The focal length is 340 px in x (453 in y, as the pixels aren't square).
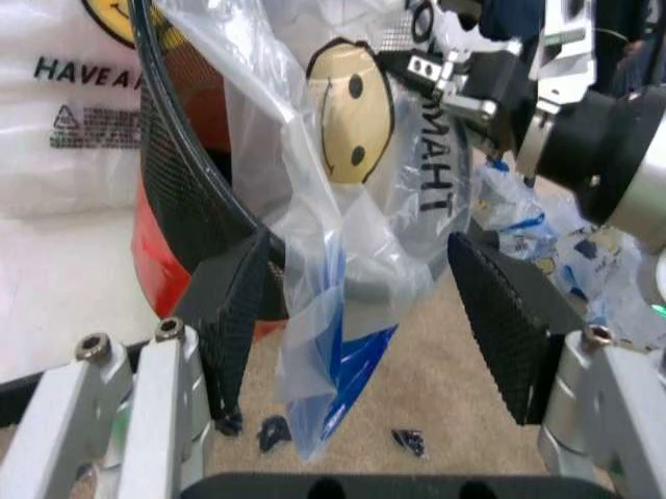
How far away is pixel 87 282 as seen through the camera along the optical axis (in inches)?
17.19

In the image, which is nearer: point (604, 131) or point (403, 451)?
point (604, 131)

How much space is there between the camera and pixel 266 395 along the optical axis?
55.9 cm

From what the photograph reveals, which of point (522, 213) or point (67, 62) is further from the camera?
point (522, 213)

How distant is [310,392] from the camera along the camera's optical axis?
0.156 meters

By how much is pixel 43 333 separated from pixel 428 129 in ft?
1.614

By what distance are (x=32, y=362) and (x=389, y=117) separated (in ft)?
1.616

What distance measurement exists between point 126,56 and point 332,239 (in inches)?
13.58

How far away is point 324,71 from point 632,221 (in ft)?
0.775

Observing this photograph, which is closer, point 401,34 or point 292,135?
point 292,135

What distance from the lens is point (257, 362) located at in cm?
60.4

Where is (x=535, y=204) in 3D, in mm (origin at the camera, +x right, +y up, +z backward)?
(635, 117, -1045)

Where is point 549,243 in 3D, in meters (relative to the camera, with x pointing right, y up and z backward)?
(0.659, 0.024, -1.013)

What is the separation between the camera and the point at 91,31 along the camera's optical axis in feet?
1.094

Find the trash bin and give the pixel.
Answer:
[193,222]

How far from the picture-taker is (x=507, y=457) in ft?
1.828

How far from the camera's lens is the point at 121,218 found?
1.416 ft

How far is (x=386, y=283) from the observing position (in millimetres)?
179
